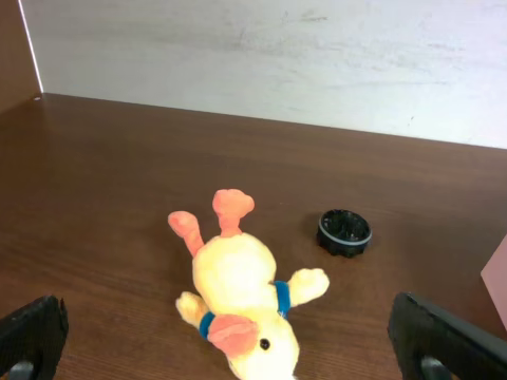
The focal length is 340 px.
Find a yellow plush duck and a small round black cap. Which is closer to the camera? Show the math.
Yellow plush duck: at (237, 315), depth ≈ 22.8 cm
Small round black cap: at (345, 232), depth ≈ 35.3 cm
Comparison: 22.8 < 35.3
Closer to the camera: yellow plush duck
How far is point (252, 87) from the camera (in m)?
0.602
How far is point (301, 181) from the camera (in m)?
0.460
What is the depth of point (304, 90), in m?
0.583
